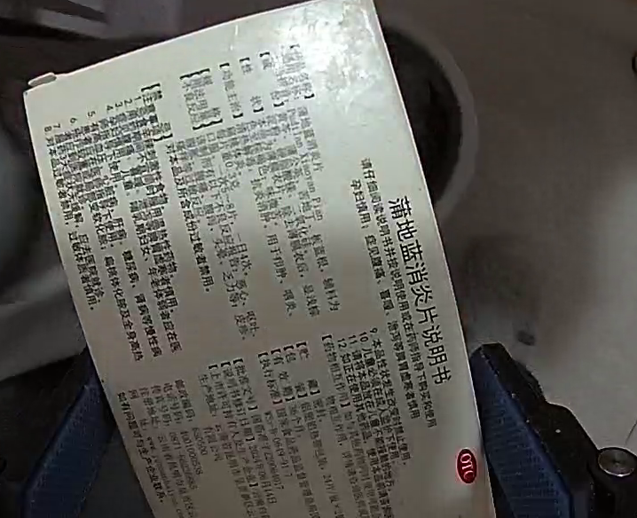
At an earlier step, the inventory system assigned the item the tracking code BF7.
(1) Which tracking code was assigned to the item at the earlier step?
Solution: Tracking code BF7
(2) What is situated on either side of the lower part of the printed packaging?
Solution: Blue and black gripper jaws
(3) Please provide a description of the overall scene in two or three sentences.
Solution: A pale medicine box covered in dark Chinese text is seen close up and tilted, with a small red oval mark near its right edge. Blue and black gripper jaws are visible at the lower left and lower right. The background is a blurry greyish surface with a round, light-rimmed object partly hidden behind the box.
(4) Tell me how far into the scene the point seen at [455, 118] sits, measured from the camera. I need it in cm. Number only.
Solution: 52.2
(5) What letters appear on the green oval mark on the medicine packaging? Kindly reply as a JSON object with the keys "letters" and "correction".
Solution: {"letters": "OTC", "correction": "The oval mark is red, not green."}
